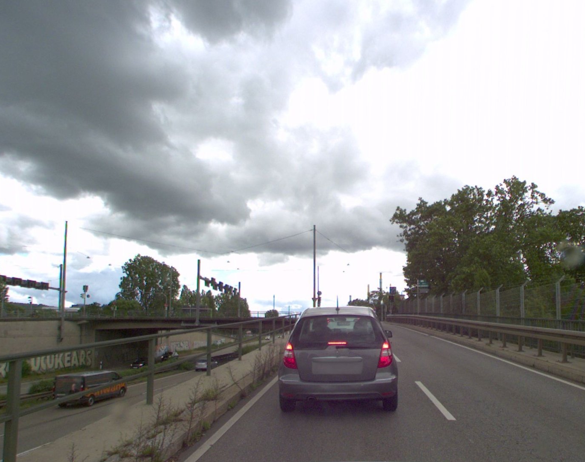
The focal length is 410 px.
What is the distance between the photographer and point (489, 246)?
99.8ft

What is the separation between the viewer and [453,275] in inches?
1243

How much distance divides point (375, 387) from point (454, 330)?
1600 cm

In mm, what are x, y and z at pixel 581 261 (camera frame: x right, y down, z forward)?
(42450, 3960, 55656)

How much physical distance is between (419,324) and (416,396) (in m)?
23.5

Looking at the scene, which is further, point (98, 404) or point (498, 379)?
point (98, 404)

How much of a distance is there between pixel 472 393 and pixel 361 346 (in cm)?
276

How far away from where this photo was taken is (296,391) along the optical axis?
5.56 m

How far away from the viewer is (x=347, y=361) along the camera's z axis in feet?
18.2

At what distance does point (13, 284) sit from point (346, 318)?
7859 cm

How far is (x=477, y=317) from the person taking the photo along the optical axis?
1796 centimetres

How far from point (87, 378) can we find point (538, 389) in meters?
26.0

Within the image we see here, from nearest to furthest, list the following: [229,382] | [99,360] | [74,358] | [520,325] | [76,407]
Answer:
[229,382] → [520,325] → [76,407] → [74,358] → [99,360]

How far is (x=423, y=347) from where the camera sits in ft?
47.5

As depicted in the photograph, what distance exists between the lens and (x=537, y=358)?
971cm

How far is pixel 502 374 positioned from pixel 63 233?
186 feet

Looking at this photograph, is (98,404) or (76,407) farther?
(98,404)

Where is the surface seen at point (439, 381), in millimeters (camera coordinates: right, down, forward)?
(3040, 3001, 7771)

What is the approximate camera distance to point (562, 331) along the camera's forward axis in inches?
357

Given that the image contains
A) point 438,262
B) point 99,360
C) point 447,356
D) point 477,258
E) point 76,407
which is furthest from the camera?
point 99,360

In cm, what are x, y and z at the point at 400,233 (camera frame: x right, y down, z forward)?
(1179, 26, 4351)

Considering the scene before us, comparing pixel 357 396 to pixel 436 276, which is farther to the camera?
pixel 436 276

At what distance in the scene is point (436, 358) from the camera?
11362 millimetres
